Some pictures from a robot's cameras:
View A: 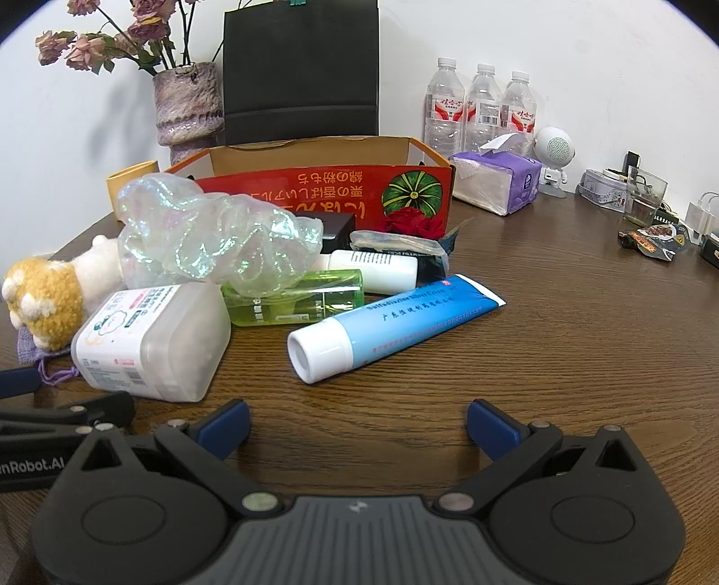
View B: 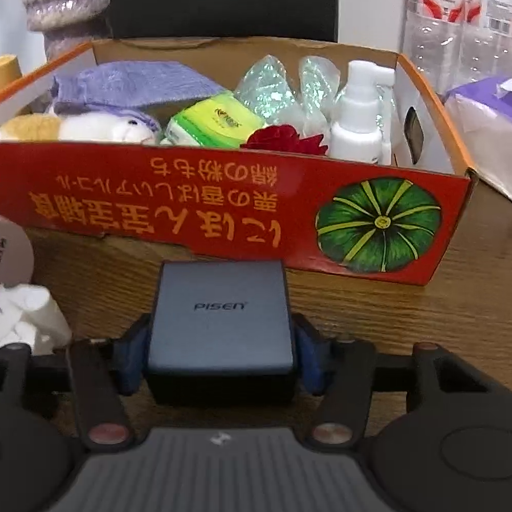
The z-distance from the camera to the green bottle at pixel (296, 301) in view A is 189 millimetres.
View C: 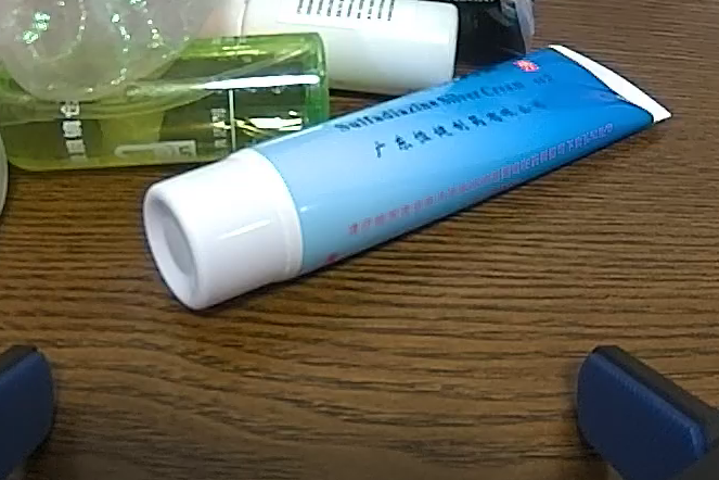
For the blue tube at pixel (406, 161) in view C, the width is 31 millimetres.
